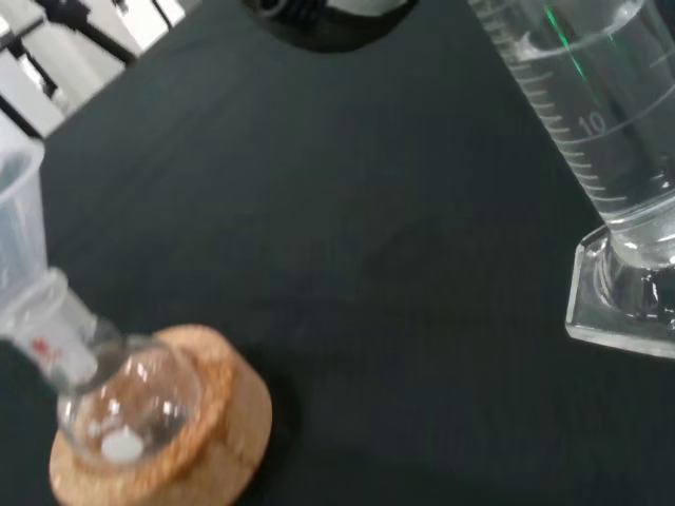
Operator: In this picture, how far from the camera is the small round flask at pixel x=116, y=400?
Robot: ~0.21 m
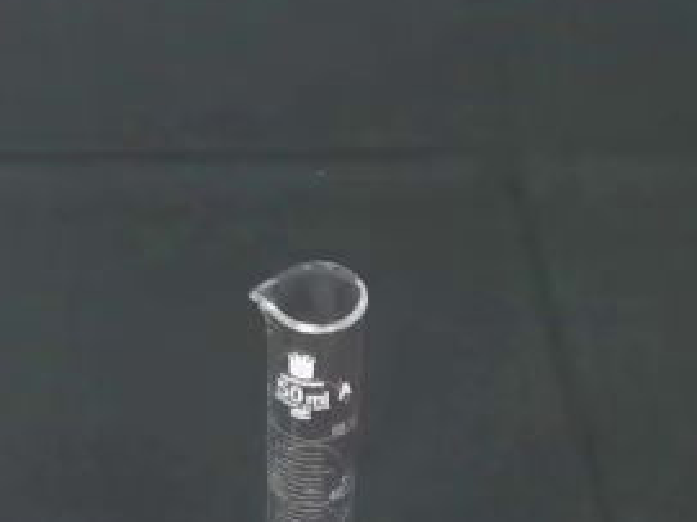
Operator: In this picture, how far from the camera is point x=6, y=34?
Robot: ~0.86 m
